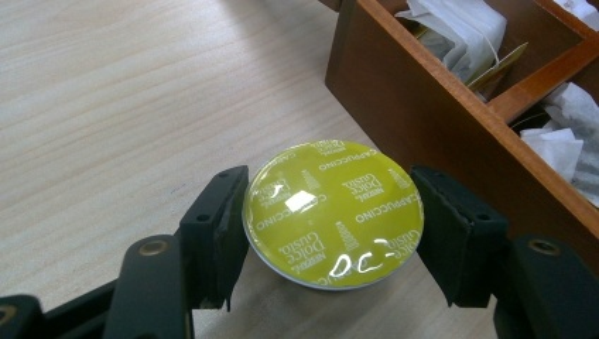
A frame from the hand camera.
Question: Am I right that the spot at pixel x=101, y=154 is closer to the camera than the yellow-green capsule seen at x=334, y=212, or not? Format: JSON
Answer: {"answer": false}

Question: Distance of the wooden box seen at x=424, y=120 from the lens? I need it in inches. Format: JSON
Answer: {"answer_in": 4}

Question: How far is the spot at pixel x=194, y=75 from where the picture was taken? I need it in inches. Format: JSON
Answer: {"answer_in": 6}

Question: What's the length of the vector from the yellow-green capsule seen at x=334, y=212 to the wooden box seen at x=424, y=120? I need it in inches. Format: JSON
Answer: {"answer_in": 2}

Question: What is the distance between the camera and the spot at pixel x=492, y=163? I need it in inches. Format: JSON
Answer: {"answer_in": 4}

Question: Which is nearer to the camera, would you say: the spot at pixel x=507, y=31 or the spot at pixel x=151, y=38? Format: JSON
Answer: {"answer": "spot at pixel x=507, y=31"}

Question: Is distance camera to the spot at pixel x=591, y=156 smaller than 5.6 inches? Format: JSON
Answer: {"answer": true}

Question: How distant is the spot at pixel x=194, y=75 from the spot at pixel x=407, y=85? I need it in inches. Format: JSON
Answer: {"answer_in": 4}

